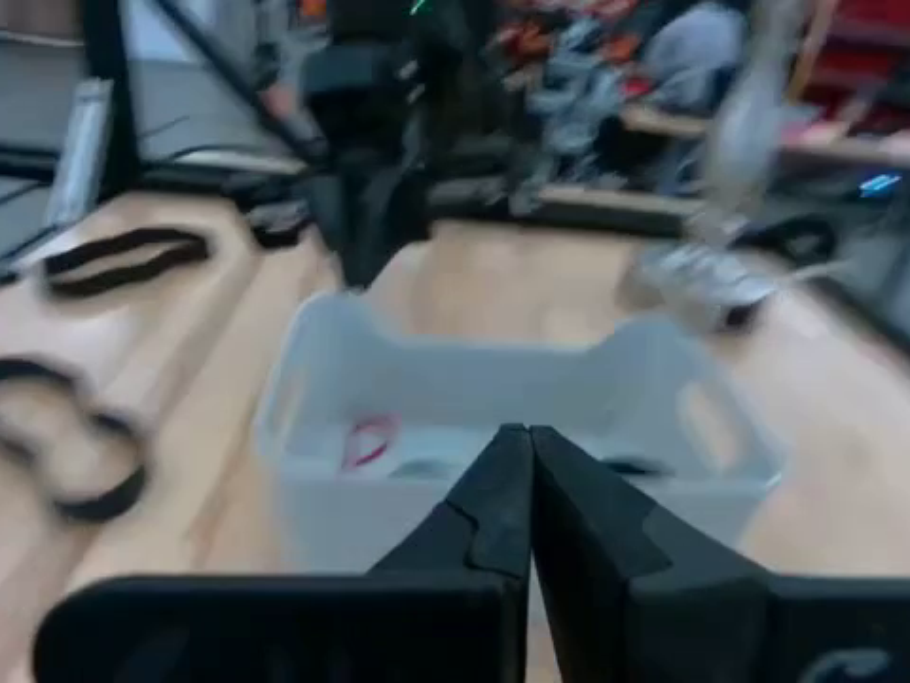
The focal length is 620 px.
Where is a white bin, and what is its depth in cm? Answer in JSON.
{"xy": [455, 387], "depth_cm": 32.0}
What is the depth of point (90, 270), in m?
0.443
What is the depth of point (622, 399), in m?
0.326
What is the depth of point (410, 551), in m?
0.064
